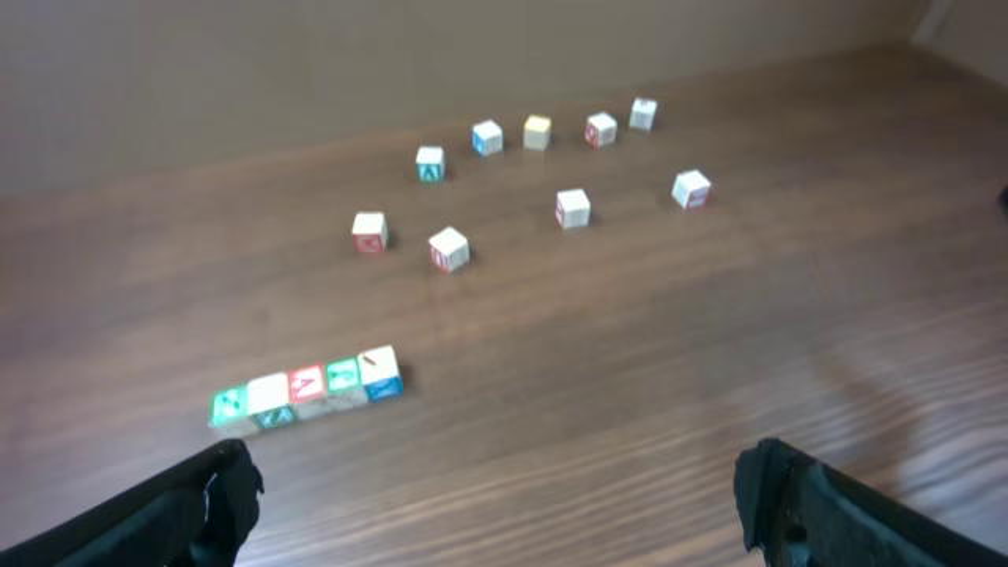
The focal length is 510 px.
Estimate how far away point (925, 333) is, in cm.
48.5
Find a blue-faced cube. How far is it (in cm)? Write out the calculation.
Position in the image: (375, 361)
Endpoints: (374, 350), (386, 398)
Apparent size = sqrt((386 - 374)^2 + (398 - 350)^2) = 49 px
True size ≈ 4.2 cm
Depth = focal length * true size / apparent size = 510 * 4.2 / 49 = 43.7 cm
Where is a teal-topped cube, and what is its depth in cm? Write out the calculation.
Position in the image: (232, 424)
Endpoints: (210, 421), (248, 409)
Apparent size = sqrt((248 - 210)^2 + (421 - 409)^2) = 40 px
True size ≈ 3.0 cm
Depth = focal length * true size / apparent size = 510 * 3.0 / 40 = 38.2 cm
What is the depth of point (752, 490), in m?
0.096
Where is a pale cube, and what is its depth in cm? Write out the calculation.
Position in the image: (449, 244)
Endpoints: (437, 233), (460, 267)
Apparent size = sqrt((460 - 437)^2 + (267 - 233)^2) = 41 px
True size ≈ 4.2 cm
Depth = focal length * true size / apparent size = 510 * 4.2 / 41 = 52.2 cm
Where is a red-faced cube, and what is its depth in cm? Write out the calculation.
Position in the image: (369, 221)
Endpoints: (370, 213), (370, 252)
Apparent size = 252 - 213 = 39 px
True size ≈ 4.2 cm
Depth = focal length * true size / apparent size = 510 * 4.2 / 39 = 54.9 cm
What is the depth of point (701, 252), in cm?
55.7
